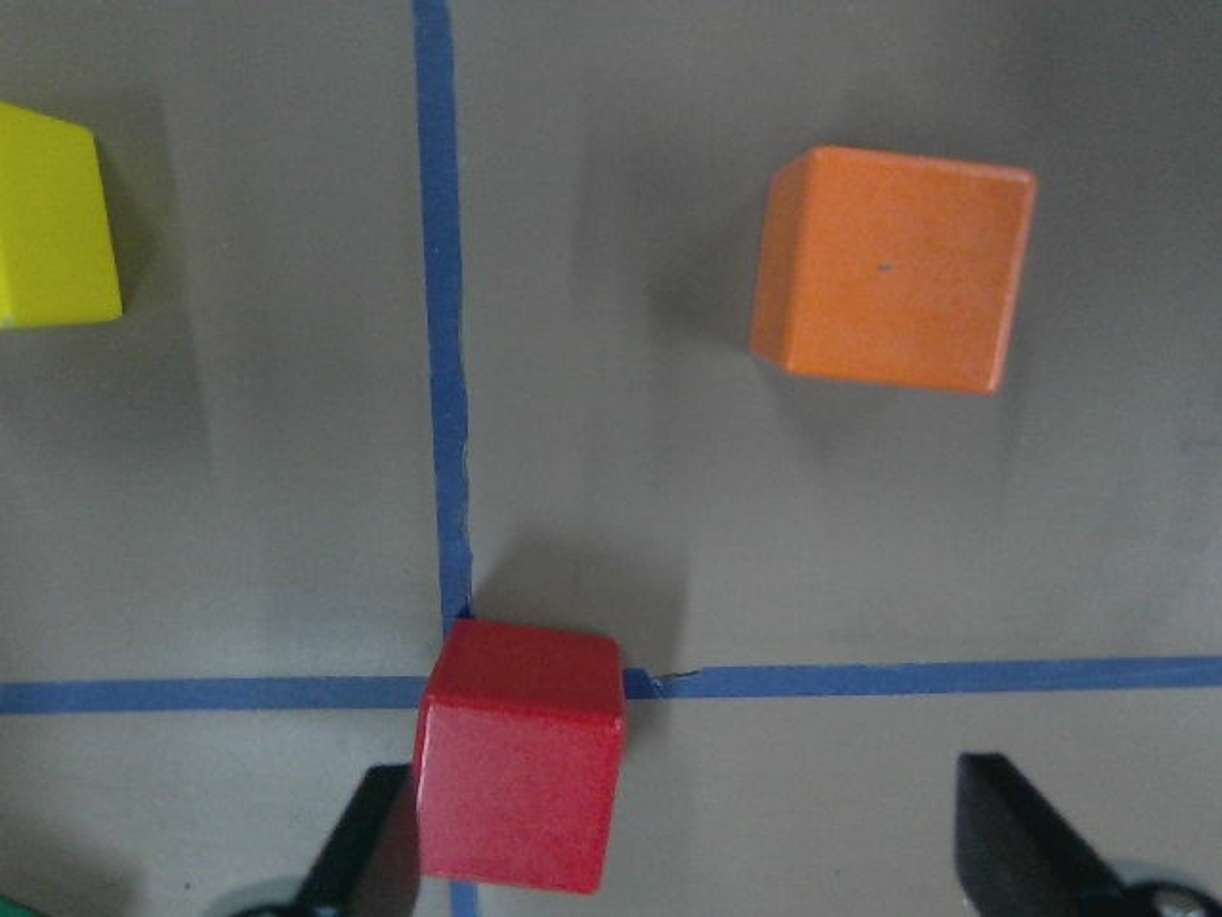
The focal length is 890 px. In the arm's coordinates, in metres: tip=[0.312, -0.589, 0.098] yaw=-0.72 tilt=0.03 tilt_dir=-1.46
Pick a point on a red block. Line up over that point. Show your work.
Red block: at (520, 726)
Going straight down, the gripper lands at: (652, 618)
Offset right in the picture ~ -0.034 m
Offset up in the picture ~ -0.011 m
Picture right, in the arm's axes = (cos(yaw), sin(yaw)) = (cos(-0.72), sin(-0.72)) = (0.752, -0.659)
Picture up, in the arm's axes = (-sin(yaw), cos(yaw)) = (0.659, 0.752)
Move = offset right * picture right + offset up * picture up = -0.034 * (0.752, -0.659) + (-0.011) * (0.659, 0.752) = (-0.033, 0.014) m
Target = tip + move = (0.312, -0.589) + (-0.033, 0.014) = (0.279, -0.575) m
Length of the move = sqrt((-0.033)**2 + 0.014**2) = 0.036 m
Lined up to begin with (within 0.02 m)? 0.036 >= 0.02, so no
